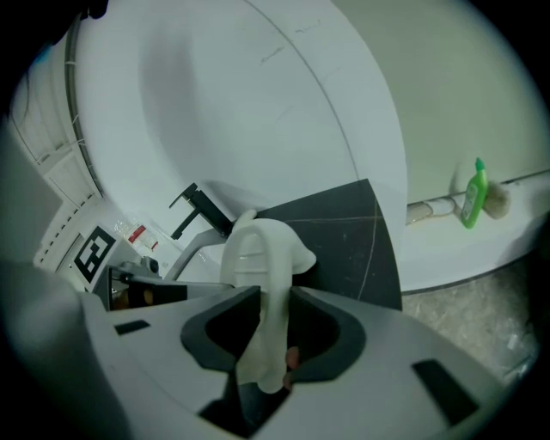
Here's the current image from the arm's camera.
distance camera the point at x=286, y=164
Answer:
24.2 cm
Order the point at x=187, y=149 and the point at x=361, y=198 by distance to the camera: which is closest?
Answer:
The point at x=361, y=198
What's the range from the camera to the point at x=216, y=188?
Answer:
35.4 cm
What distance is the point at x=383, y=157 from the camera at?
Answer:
16.6 cm
